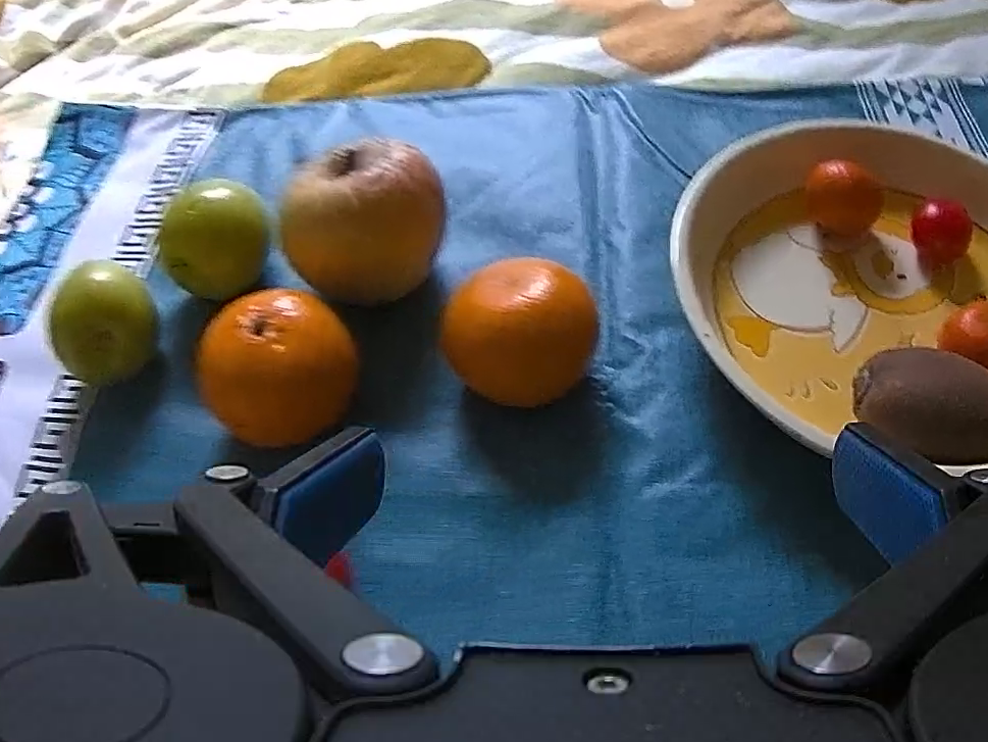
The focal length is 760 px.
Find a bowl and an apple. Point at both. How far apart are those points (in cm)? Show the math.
Bowl: at (765, 165), depth ~ 36.1 cm
Apple: at (363, 211), depth ~ 29.1 cm
Difference in the image plane ~ 17.5 cm
Depth difference = 36.1 - 29.1 = 7.0 cm
Distance = sqrt(difference in the image plane**2 + depth difference**2) = sqrt(17.5**2 + 7.0**2) = 18.8 cm
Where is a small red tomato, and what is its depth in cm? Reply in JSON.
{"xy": [940, 230], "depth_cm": 33.1}
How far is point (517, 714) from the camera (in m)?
0.055
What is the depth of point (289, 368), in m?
0.251
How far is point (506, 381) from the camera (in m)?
0.271
